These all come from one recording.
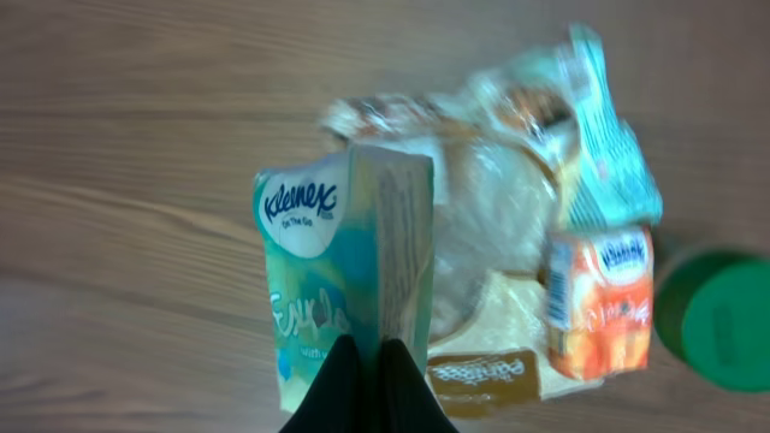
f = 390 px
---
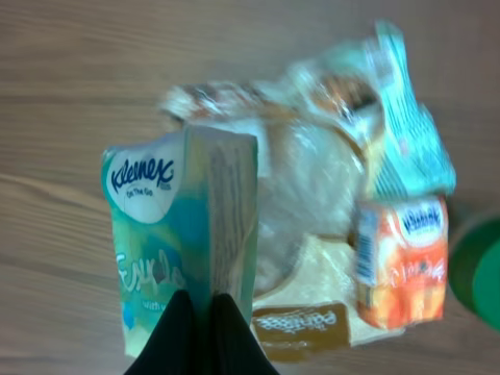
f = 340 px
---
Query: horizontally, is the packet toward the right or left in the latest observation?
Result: right
